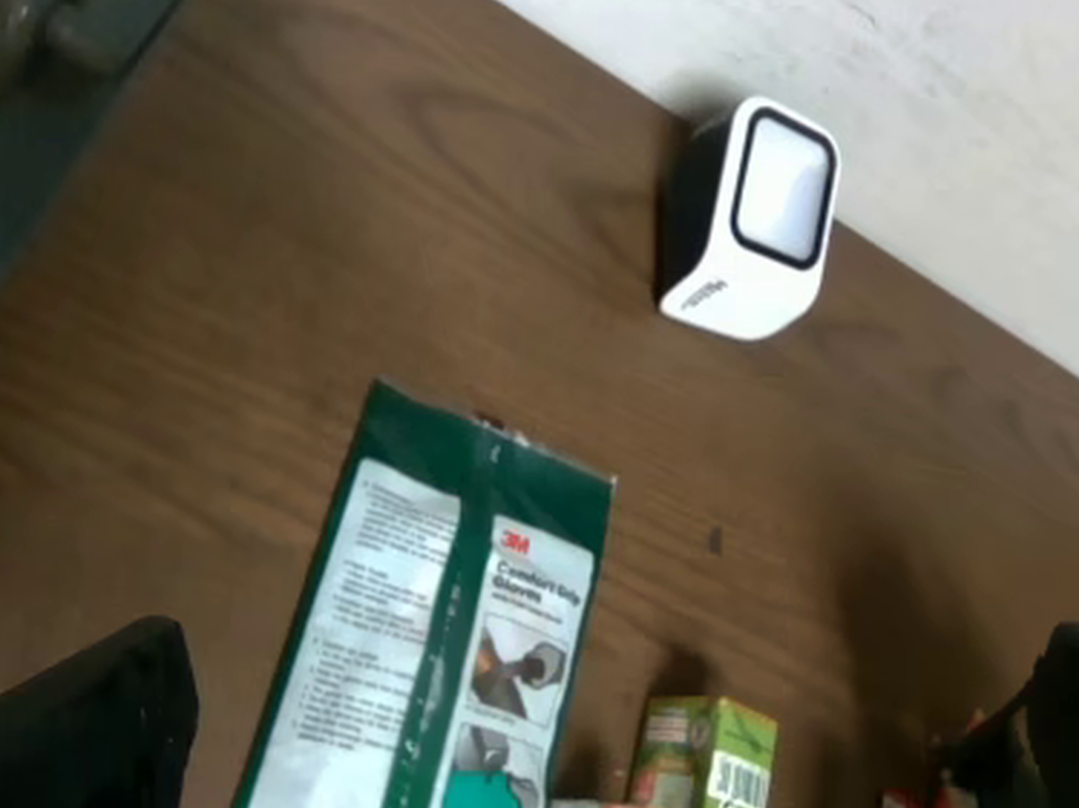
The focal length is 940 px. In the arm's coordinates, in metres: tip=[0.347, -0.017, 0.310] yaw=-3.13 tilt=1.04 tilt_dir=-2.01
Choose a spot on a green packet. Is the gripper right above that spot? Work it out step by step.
Green packet: at (415, 708)
Where the gripper would land: (69, 732)
Offset right in the picture ≈ 0.125 m
Offset up in the picture ≈ 0.013 m
Picture right, in the arm's axes = (cos(yaw), sin(yaw)) = (cos(-3.13), sin(-3.13)) = (-1.000, -0.012)
Picture up, in the arm's axes = (-sin(yaw), cos(yaw)) = (0.012, -1.000)
Move = offset right × picture right + offset up × picture up = 0.125 × (-1.000, -0.012) + 0.013 × (0.012, -1.000) = (-0.125, -0.014) m
New position = tip + move = (0.347, -0.017) + (-0.125, -0.014) = (0.222, -0.031) m
Distance to move = √((-0.125)² + (-0.014)²) = 0.126 m
Lined up (within 0.02 m)? 0.126 ≥ 0.02, so no
